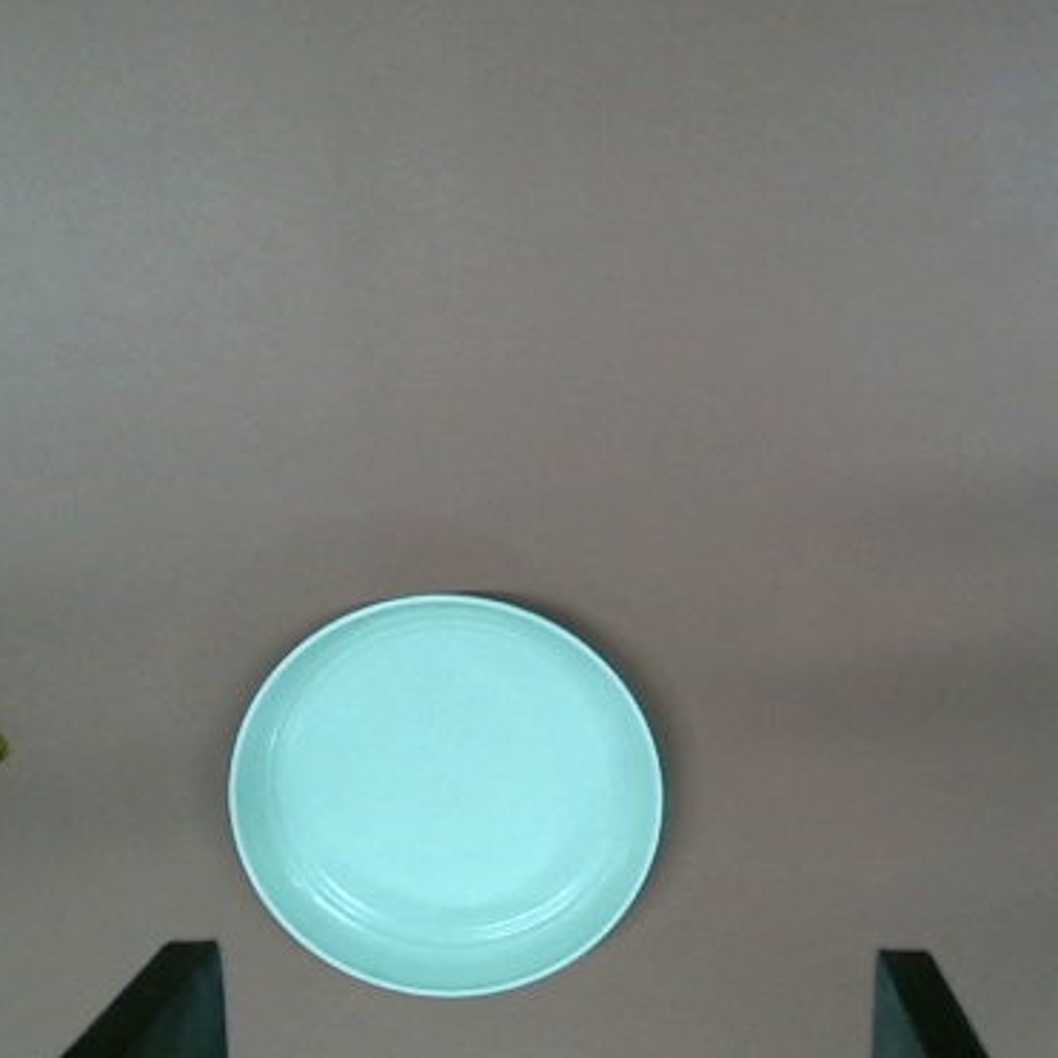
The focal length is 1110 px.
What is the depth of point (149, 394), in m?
0.49
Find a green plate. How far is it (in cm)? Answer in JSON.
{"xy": [449, 791], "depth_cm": 53.1}
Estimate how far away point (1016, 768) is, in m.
0.54
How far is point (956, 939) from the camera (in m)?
0.56
